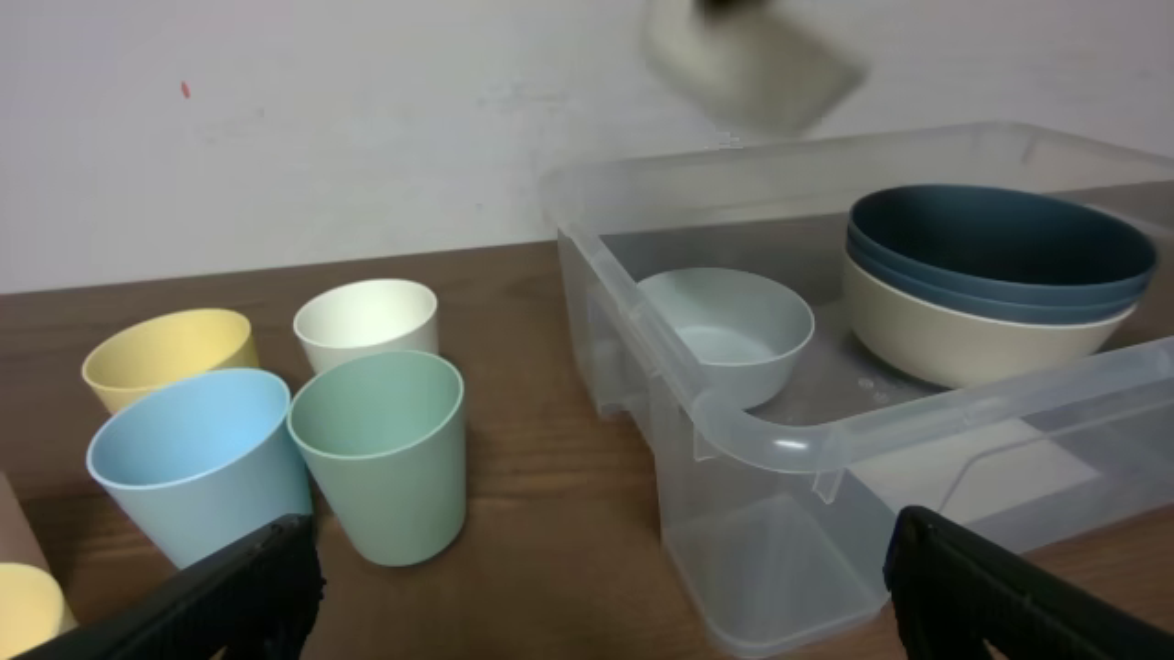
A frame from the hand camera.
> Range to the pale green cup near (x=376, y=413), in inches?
Around 12.1 in.
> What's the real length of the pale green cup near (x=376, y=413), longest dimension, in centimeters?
Around 10.2 cm.
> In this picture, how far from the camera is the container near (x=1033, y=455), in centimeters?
Around 21.8 cm.
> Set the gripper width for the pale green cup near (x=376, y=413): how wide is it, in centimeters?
Around 6.5 cm.
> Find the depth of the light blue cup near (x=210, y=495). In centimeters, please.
Around 23.7 cm.
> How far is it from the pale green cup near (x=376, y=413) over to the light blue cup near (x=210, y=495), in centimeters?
Around 8.6 cm.
